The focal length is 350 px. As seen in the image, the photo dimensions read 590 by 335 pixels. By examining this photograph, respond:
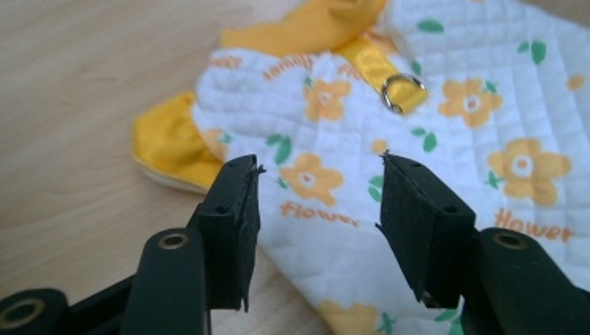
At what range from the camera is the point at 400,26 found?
182mm

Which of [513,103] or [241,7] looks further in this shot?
[241,7]

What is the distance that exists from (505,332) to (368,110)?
0.131m

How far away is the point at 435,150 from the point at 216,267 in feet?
0.420

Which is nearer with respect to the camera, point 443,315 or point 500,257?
point 500,257

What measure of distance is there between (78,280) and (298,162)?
0.110 m

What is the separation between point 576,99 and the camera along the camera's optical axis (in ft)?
0.524

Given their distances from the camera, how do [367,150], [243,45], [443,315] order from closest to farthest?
1. [443,315]
2. [367,150]
3. [243,45]

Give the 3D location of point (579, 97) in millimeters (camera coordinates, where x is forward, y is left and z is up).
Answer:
(160, -131, 32)

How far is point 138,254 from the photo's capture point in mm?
153

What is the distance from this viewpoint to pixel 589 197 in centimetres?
14.4

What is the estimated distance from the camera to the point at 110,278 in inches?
5.83

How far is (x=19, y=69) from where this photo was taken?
20.7 centimetres

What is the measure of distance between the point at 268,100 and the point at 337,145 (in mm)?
39

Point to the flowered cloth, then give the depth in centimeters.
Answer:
(457, 132), 17.0 centimeters

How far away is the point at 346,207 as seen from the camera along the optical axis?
0.138 m

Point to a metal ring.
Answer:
[403,92]

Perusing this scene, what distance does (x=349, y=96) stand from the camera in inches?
6.95

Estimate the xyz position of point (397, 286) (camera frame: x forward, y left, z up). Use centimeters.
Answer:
(10.9, -3.2, -3.7)
